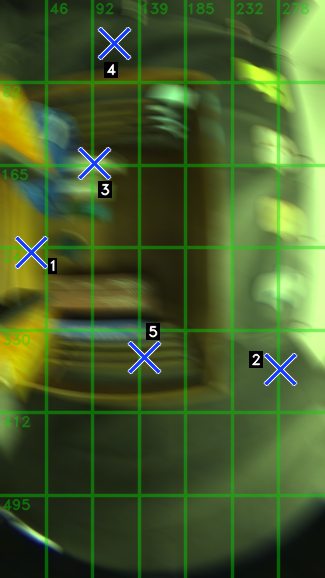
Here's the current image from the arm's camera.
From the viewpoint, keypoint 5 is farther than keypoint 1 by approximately 124 mm.
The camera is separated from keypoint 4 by 652 mm.
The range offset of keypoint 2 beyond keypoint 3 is 642 mm.
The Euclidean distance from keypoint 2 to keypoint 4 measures 2039 mm.
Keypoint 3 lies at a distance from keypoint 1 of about 283 mm.
